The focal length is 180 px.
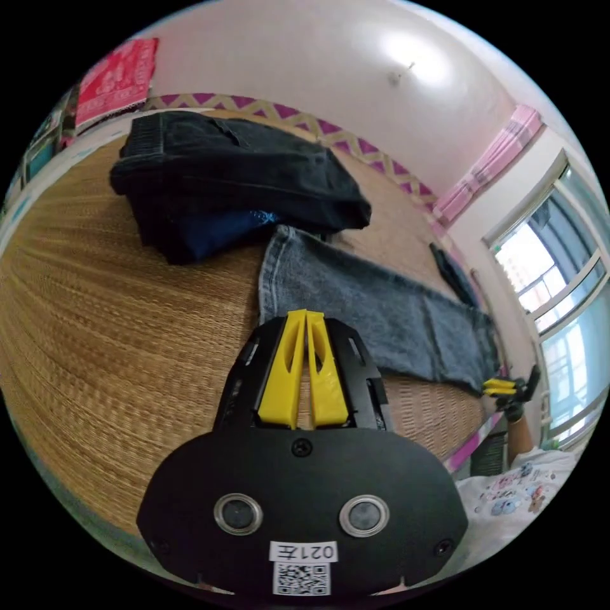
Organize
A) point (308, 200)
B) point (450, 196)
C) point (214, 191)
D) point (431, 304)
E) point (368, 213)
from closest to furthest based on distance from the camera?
point (214, 191), point (308, 200), point (368, 213), point (431, 304), point (450, 196)

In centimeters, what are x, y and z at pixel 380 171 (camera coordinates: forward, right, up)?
(136.2, 70.2, 137.3)

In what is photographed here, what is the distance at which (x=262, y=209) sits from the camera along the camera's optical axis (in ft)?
0.630

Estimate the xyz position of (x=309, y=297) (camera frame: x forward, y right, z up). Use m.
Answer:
(0.244, 0.001, 0.019)

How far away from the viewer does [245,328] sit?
195mm

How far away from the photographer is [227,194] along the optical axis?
0.149 m

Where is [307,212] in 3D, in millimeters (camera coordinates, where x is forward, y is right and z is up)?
(237, -2, 142)

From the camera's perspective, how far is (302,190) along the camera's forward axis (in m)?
0.204

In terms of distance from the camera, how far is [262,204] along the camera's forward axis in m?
0.185

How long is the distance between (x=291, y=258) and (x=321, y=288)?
6.2cm

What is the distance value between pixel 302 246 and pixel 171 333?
0.211m

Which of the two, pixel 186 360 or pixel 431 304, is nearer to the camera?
pixel 186 360

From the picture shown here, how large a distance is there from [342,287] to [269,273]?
124mm

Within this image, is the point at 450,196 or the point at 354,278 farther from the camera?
the point at 450,196

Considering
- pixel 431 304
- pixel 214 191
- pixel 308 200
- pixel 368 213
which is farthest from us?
pixel 431 304

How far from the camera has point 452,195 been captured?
123.5 centimetres

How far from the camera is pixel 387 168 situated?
1.333 m

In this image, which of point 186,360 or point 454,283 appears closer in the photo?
point 186,360

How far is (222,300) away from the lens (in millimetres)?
196

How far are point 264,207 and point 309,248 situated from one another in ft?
0.333

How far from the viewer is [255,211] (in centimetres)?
19.0

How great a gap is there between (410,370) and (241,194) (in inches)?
14.44

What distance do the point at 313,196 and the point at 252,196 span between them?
0.094m
